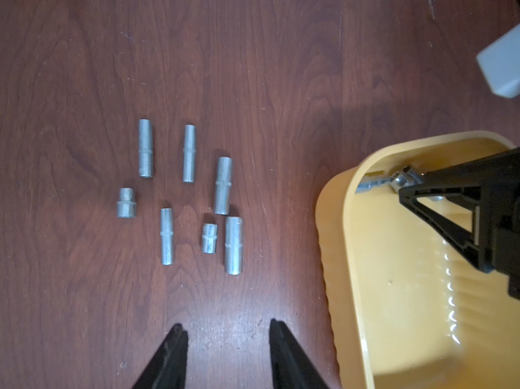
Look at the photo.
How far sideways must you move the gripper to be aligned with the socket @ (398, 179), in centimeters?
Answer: 16.1 cm to the right
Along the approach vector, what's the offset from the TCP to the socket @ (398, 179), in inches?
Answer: 5.4 in
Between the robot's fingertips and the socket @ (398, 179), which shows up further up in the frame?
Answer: the socket @ (398, 179)
